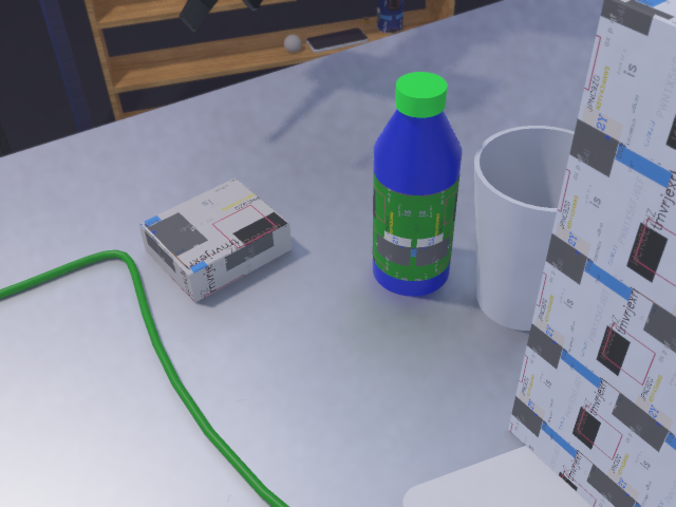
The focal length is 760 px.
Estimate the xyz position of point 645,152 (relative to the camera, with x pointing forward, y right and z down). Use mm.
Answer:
(283, 114, -37)

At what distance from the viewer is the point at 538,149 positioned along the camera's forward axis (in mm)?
487

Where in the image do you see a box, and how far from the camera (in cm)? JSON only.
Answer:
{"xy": [216, 238], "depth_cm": 53.8}

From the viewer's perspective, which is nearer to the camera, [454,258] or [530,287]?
[530,287]

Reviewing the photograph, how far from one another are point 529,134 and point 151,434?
0.30 m

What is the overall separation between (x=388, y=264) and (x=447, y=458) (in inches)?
5.52

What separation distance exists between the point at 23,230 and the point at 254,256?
0.19 meters

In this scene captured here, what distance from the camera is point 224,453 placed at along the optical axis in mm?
436

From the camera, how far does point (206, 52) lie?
189.7cm

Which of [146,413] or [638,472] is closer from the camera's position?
[638,472]

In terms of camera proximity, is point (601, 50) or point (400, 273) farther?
point (400, 273)

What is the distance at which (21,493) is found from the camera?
1.398 feet

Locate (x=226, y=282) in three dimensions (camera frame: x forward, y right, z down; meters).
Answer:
(0.540, -0.079, 0.021)

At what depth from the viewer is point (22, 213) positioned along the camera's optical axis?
23.88 inches

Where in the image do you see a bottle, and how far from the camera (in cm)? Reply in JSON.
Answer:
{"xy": [415, 189], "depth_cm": 46.7}

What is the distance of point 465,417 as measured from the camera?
456mm

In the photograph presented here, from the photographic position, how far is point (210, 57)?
6.157ft

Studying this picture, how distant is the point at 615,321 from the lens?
0.34 meters

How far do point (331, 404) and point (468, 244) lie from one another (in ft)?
0.57
